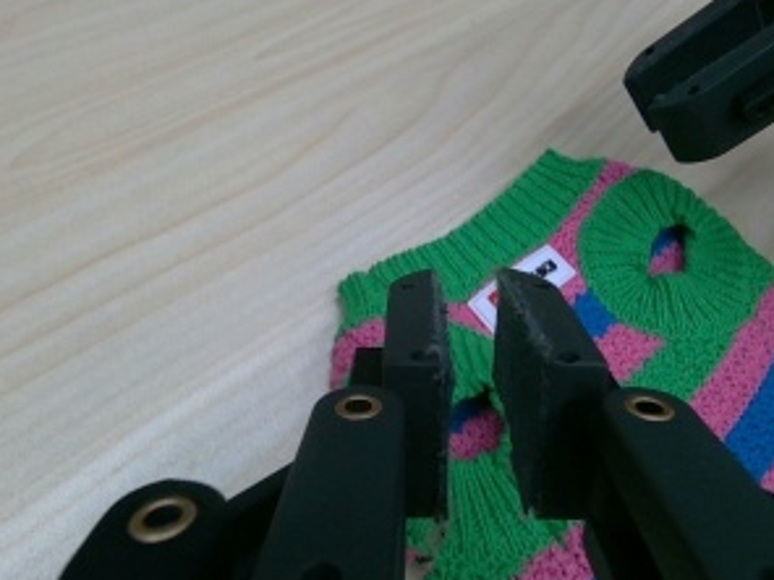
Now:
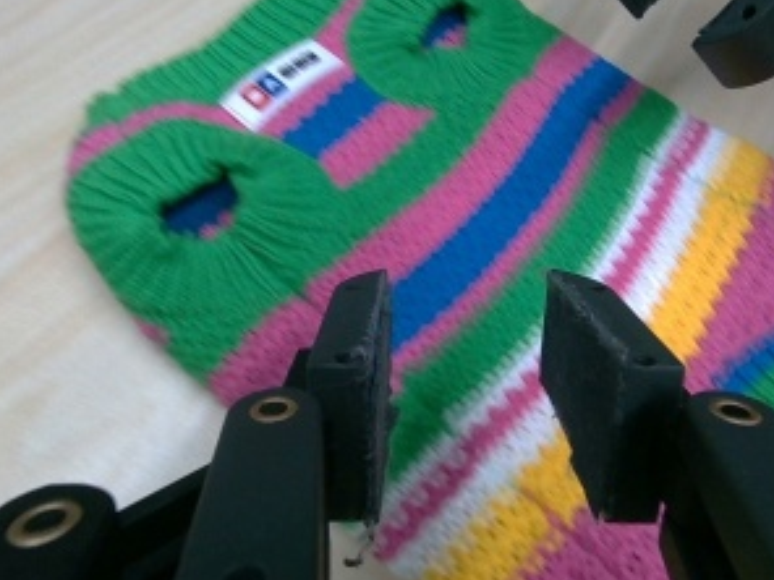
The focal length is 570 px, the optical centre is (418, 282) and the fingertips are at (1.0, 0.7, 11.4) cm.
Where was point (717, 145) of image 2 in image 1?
out of view
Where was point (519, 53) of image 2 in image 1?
[741, 289]
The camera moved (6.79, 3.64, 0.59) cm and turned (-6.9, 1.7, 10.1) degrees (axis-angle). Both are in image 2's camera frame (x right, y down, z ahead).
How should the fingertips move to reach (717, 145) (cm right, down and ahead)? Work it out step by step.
Same point in image 1: out of view, so can't triangulate
Estimated depth ≈ 18.0 cm
Right of the camera = (x - centre x) × depth / focal length = (717 - 418) × 18.0 / 570 = 9.4 cm
Down from the camera = (y - centre y) × depth / focal length = (145 - 282) × 18.0 / 570 = -4.3 cm
From the fingertips = (right, down, depth) - fingertips = (9.4, -4.3, 18.0) - (1.0, 0.7, 11.4) = (8.4, -5.0, 6.6) cm
Between the fingers? no
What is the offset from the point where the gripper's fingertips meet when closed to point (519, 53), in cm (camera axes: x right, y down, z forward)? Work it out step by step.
Same point in image 1: (741, 289)
Lens distortion: small
With the camera's turn undone = (741, 289) rotated by (6.9, -1.7, -10.1) degrees = (713, 166)
Shift in x = 713 - 519 = 194 px
Pixels from centre = 713 - 418 = 295 px
Depth = (focal length × move right - pixels from centre × move ahead) / shift = (570 × 6.79 - 295 × 0.59) / 194 = (3870.3 - 174.05) / 194 = 3696.25 / 194 = 19.1 cm
Right of the camera = (x - centre x) × depth / focal length = (519 - 418) × 19.1 / 570 = 3.4 cm
Down from the camera = (y - centre y) × depth / focal length = (53 - 282) × 19.1 / 570 = -7.7 cm
From the fingertips = (right, down, depth) - fingertips = (3.4, -7.7, 19.1) - (1.0, 0.7, 11.4) = (2.4, -8.4, 7.7) cm
Between the fingers? no
